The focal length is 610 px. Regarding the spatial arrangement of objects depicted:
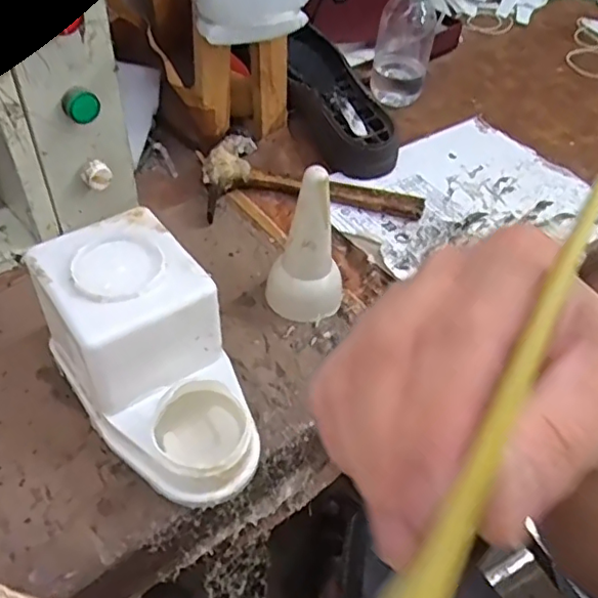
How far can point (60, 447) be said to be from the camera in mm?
456

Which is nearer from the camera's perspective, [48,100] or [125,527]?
[125,527]

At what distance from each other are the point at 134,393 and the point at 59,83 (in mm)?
272

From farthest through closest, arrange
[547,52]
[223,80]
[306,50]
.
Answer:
[547,52], [306,50], [223,80]

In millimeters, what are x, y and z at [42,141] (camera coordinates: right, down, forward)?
(-222, -136, 529)

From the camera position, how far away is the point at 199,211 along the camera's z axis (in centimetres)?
65.3

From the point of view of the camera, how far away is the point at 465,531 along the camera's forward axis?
0.118 meters

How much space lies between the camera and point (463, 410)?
4.87 inches

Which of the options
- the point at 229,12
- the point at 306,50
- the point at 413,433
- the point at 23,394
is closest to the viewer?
the point at 413,433

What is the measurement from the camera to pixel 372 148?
2.294 ft

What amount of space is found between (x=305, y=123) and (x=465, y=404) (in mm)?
647

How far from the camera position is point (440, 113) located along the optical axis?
80.9 centimetres

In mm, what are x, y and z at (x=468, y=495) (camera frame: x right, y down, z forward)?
(33, 38, 119)

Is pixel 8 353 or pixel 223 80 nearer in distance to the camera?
pixel 8 353

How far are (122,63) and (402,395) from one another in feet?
2.357

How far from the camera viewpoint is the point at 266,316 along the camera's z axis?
0.555 m

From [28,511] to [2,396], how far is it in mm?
104

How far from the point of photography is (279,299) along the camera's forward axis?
55.3 cm

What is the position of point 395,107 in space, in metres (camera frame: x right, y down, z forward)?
(0.133, -0.264, 0.842)

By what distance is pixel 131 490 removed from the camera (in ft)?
1.430

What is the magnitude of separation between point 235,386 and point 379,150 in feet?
1.149

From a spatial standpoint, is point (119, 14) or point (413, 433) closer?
point (413, 433)

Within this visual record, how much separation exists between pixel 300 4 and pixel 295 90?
0.409 ft
